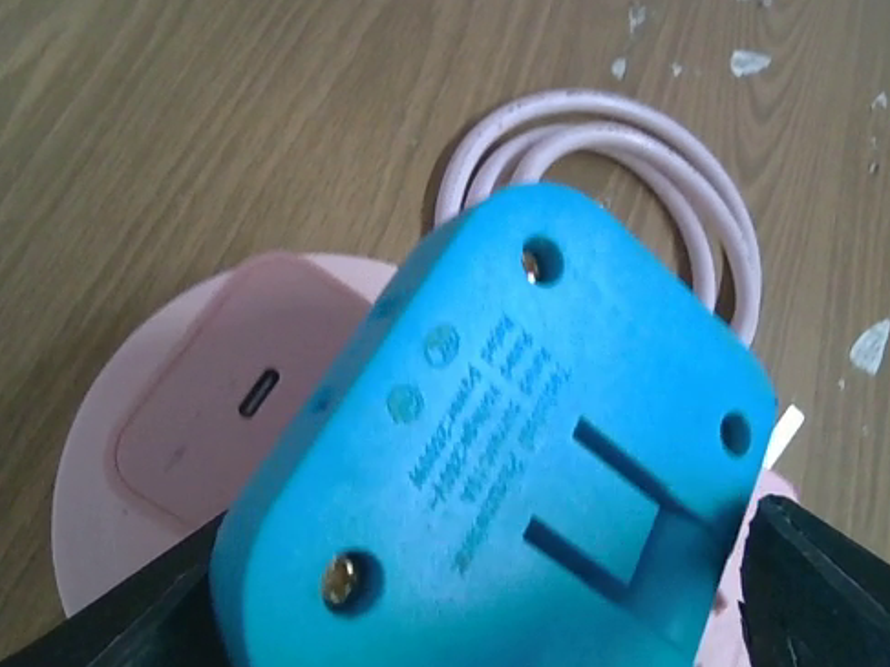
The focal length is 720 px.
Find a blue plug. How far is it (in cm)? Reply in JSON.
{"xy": [485, 532], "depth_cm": 7.3}
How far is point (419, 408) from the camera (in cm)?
7.2
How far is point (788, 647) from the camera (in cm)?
8.4
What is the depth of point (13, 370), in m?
0.153
